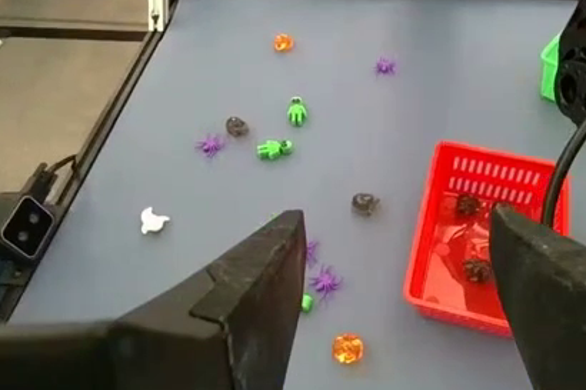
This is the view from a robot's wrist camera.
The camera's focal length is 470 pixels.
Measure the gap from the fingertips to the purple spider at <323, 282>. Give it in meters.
approx 0.298 m
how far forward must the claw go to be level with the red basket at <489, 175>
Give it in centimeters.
Around 29.0 cm to go.
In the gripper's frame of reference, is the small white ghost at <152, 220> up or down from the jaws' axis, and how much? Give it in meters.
The gripper should go 0.146 m down.
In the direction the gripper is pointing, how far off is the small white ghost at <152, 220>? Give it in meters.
0.282 m more.
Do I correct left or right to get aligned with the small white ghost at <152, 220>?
left
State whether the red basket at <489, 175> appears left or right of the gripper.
It's right for the red basket at <489, 175>.
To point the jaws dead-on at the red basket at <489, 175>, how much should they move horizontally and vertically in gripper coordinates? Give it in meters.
It's 0.113 m right and 0.104 m down.
